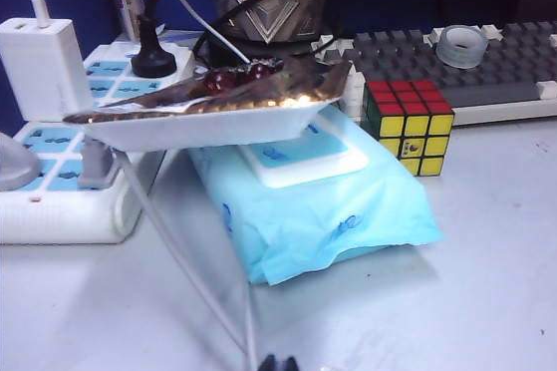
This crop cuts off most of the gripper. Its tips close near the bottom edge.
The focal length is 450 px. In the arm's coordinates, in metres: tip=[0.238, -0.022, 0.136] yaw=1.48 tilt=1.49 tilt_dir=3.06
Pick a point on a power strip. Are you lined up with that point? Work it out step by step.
Power strip: at (56, 187)
Where the gripper would land, going straight down: below the picture
Error right in the picture ≈ -0.158 m
Error up in the picture ≈ 0.170 m
Picture right, in the arm's axes = (cos(yaw), sin(yaw)) = (cos(1.48), sin(1.48)) = (0.091, 0.996)
Picture up, in the arm's axes = (-sin(yaw), cos(yaw)) = (-0.996, 0.091)
Move = error right * picture right + error up * picture up = -0.158 * (0.091, 0.996) + 0.170 * (-0.996, 0.091) = (-0.184, -0.142) m
Target = tip + move = (0.238, -0.022) + (-0.184, -0.142) = (0.054, -0.164) m
Distance to move = sqrt((-0.184)^2 + (-0.142)^2) = 0.232 m
Lined up (within 0.02 m)? 0.232 >= 0.02, so no
